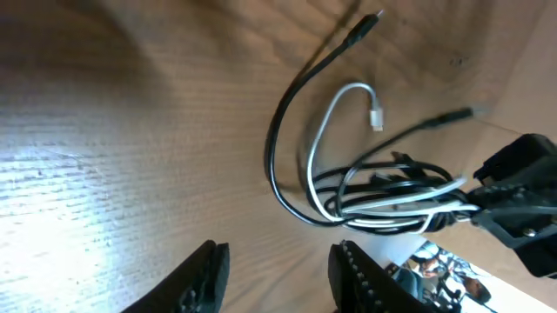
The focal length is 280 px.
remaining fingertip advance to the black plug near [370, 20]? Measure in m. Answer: The approach depth from the fingertips to the black plug near [370, 20] is about 0.150 metres.
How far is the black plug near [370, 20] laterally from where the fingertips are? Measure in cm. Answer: The lateral move that lines the hand up with the black plug near [370, 20] is 6.4 centimetres right.
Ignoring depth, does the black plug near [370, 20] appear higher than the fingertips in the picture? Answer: Yes.
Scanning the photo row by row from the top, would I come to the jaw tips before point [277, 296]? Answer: Yes.
